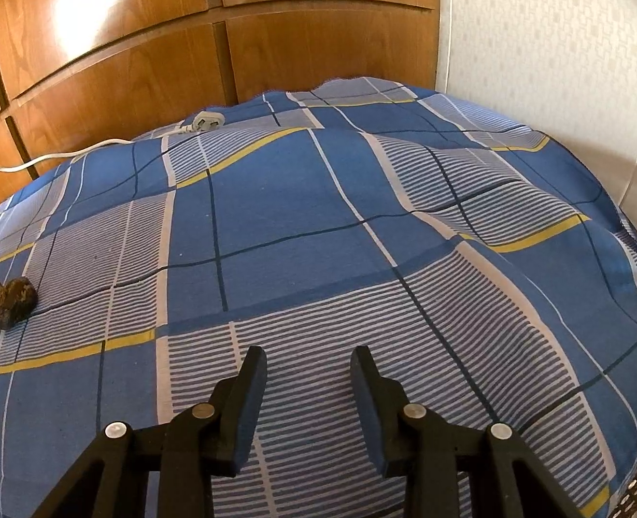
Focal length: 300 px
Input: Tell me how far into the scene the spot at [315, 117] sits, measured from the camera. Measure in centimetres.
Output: It's roughly 33.9 cm from the lens.
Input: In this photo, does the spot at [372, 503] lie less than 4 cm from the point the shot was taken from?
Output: No
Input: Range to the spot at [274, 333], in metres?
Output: 0.139 m or so.
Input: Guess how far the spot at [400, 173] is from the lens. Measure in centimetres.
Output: 21.3 cm or so.
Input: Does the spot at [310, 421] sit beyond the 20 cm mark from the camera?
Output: No
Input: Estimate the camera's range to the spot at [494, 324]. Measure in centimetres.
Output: I'd estimate 11.9 cm.
